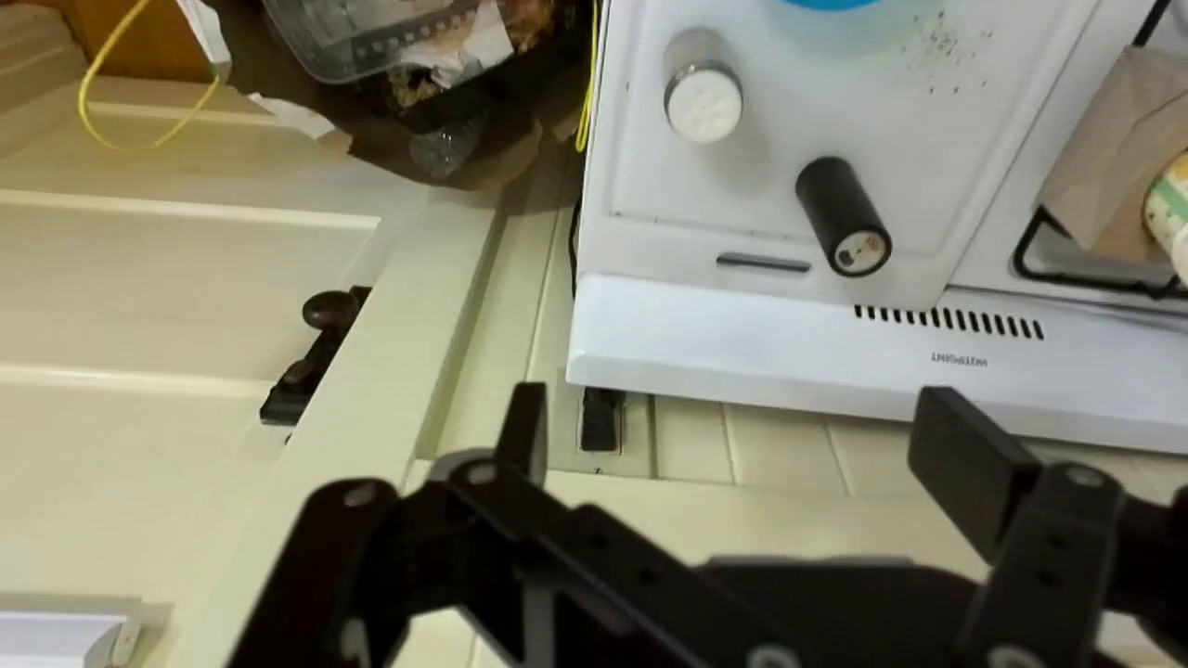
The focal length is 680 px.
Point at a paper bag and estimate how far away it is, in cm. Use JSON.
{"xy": [1128, 140], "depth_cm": 43.7}
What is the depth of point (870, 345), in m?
0.545
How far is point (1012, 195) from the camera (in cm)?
51.0
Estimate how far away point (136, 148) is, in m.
1.124
